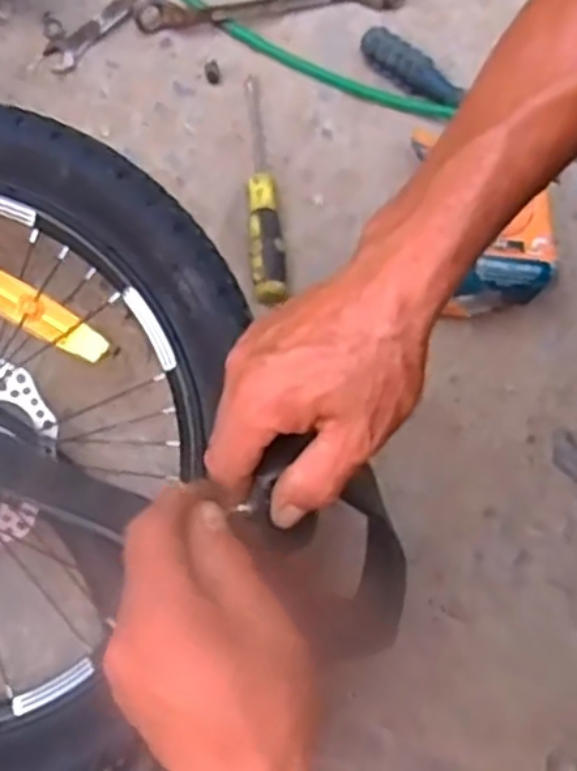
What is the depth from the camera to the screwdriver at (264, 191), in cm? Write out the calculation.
Opposite edges: (249, 75), (273, 305)
Actual span across the line of sight ≈ 18.2 cm
Span in the image = √((273 − 249)² + (305 − 75)²) = 231 px
Focal length ≈ 840 px
Depth = focal length × actual span / span in the image = 840 × 18.2 / 231 = 66.2 cm
